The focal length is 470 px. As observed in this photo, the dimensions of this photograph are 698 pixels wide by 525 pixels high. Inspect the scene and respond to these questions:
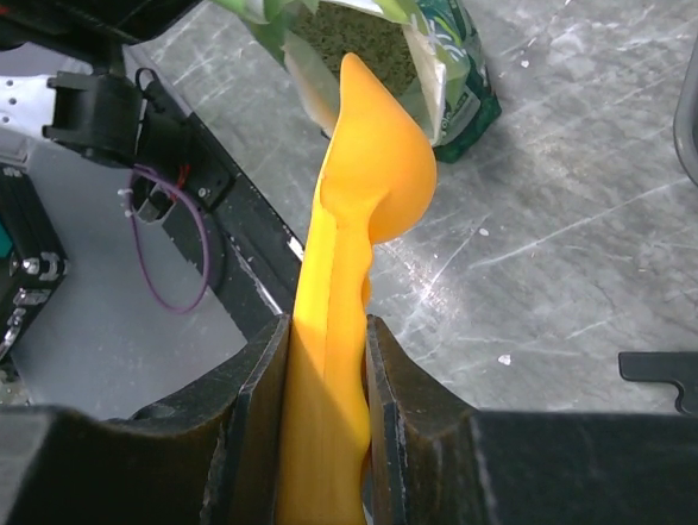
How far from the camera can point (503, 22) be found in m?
0.397

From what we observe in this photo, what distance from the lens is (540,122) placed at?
379mm

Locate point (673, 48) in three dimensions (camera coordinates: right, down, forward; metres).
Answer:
(0.236, -0.155, 0.338)

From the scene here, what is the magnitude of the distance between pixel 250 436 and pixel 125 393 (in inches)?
23.52

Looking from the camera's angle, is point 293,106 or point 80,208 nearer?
point 293,106

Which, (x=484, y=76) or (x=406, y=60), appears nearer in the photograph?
(x=406, y=60)

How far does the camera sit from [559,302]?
365 millimetres

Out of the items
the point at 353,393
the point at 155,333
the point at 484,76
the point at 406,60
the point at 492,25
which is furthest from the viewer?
the point at 155,333

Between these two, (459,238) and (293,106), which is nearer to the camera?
(459,238)

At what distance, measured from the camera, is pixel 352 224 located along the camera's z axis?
16.0 centimetres

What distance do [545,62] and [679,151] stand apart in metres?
0.138

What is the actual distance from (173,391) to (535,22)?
1.748 ft

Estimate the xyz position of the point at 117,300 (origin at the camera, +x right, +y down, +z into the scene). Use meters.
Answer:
(-0.306, 0.050, 0.610)

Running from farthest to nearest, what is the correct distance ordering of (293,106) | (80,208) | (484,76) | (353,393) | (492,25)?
(80,208) → (293,106) → (492,25) → (484,76) → (353,393)

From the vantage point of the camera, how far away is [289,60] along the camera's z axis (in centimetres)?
24.3

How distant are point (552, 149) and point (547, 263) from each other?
0.300 feet

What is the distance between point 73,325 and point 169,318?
0.198 metres

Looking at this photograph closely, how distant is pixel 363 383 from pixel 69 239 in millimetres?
682

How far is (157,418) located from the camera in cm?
6.8

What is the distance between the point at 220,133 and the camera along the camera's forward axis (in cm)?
54.6

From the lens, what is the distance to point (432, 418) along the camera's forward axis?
71mm

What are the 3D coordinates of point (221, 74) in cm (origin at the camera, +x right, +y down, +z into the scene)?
(-15.0, -22.2, 55.0)

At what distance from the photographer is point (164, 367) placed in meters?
0.562
